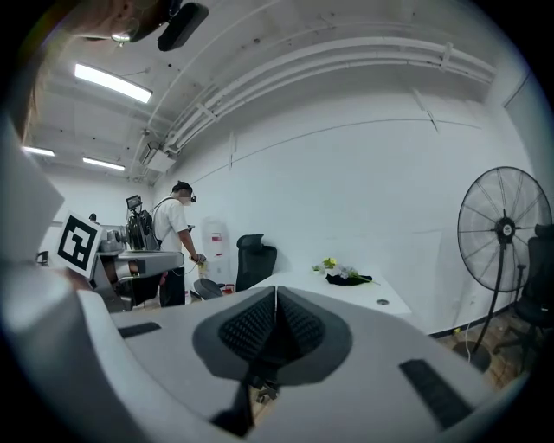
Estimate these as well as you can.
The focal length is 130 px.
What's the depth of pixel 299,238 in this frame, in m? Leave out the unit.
1.204

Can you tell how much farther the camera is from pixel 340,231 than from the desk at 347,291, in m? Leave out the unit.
0.351

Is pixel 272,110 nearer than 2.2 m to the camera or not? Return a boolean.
true

